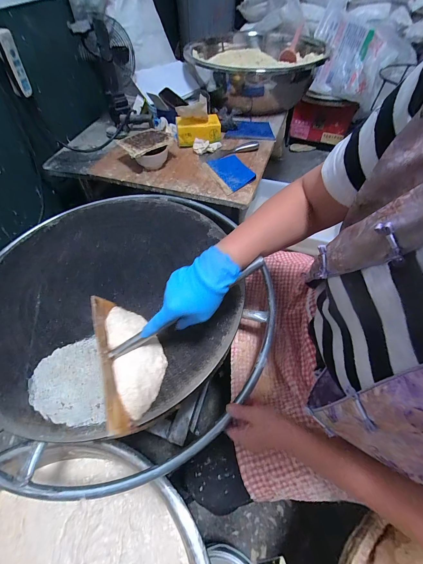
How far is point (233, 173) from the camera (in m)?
0.811
